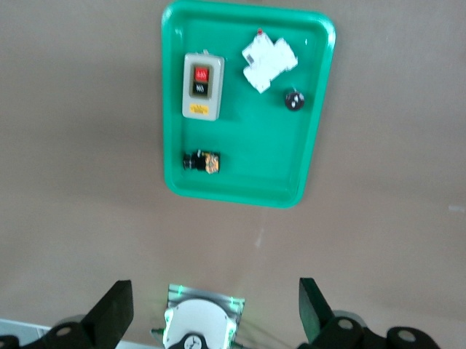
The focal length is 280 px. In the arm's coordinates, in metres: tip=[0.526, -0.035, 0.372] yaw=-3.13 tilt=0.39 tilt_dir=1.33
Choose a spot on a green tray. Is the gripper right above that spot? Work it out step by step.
Green tray: at (264, 141)
Going straight down, the gripper lands at: (250, 117)
Error right in the image ≈ 0.027 m
Error up in the image ≈ -0.044 m
Image right, in the arm's axes = (cos(yaw), sin(yaw)) = (cos(-3.13), sin(-3.13)) = (-1.000, -0.012)
Image up, in the arm's axes = (-sin(yaw), cos(yaw)) = (0.012, -1.000)
Move = error right × image right + error up × image up = 0.027 × (-1.000, -0.012) + (-0.044) × (0.012, -1.000) = (-0.028, 0.044) m
Target = tip + move = (0.526, -0.035) + (-0.028, 0.044) = (0.498, 0.009) m
Distance to move = √((-0.028)² + 0.044²) = 0.052 m
Lined up (within 0.02 m)? 0.052 ≥ 0.02, so no
